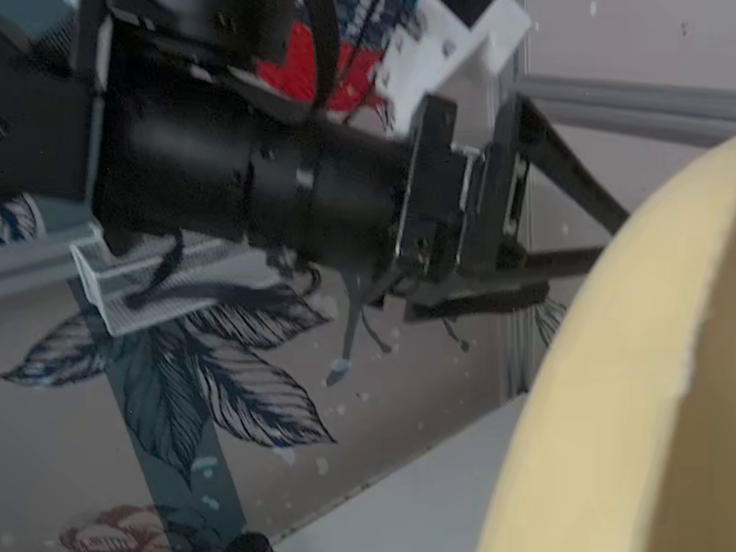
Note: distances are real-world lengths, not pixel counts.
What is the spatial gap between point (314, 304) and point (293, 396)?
112mm

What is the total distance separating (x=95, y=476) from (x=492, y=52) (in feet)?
1.941

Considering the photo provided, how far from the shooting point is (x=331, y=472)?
0.841 m

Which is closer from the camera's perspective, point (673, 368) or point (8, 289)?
point (673, 368)

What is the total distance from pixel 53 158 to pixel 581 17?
2.160ft

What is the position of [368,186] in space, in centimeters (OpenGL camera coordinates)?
(0.3, 3.1, -25.5)

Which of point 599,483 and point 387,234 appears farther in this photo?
point 387,234

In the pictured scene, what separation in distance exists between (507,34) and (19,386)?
1.795 ft

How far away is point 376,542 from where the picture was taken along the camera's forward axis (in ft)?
2.326

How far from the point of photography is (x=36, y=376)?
63.4 centimetres

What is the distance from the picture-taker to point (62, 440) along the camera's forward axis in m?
0.657

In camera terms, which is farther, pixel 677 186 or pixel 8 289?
pixel 8 289

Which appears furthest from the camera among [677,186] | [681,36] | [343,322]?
[343,322]

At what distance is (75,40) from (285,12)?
7.0cm

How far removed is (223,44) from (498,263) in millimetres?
119

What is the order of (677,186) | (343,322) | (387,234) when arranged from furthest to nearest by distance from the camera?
(343,322)
(387,234)
(677,186)

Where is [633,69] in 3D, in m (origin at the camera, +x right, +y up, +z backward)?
(0.298, 0.213, -0.687)

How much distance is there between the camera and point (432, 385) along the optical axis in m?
0.905

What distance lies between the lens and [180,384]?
70.8cm

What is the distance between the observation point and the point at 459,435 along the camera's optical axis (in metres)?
0.859

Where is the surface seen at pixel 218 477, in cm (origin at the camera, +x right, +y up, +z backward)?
(-17.0, -22.7, -75.4)

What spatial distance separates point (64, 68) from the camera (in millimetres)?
230

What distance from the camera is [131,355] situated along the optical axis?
675 mm
